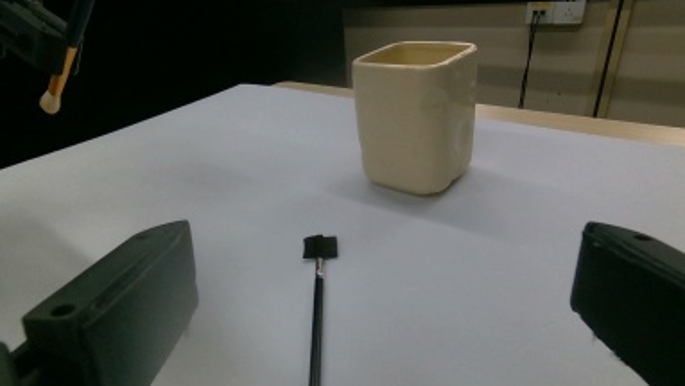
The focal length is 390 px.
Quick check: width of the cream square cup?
It measures about 9.4 cm.

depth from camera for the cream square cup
Around 27.6 cm.

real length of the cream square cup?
That's around 13.6 cm.

